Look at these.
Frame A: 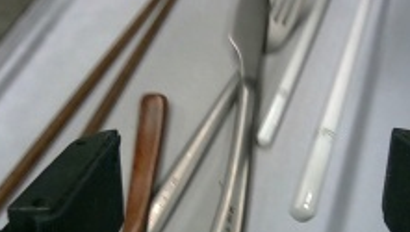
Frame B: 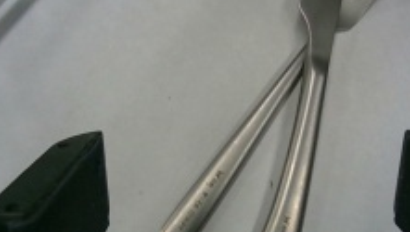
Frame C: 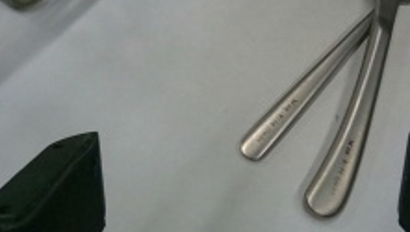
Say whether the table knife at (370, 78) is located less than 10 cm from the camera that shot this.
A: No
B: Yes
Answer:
A
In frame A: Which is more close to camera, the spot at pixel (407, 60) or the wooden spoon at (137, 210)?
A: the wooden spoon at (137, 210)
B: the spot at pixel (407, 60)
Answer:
A
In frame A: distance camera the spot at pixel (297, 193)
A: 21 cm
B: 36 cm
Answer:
A
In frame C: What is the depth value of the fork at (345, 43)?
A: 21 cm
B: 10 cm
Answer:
A
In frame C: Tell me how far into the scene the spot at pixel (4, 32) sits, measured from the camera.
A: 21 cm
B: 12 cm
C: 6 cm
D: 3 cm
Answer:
A
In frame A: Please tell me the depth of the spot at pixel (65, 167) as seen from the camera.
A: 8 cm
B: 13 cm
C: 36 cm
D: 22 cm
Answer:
A
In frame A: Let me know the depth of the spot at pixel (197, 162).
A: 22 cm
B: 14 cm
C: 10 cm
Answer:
A
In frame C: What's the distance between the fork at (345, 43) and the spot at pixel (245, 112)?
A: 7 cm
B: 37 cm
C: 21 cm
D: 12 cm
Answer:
A
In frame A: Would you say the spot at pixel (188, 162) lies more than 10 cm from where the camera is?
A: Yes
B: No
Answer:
A
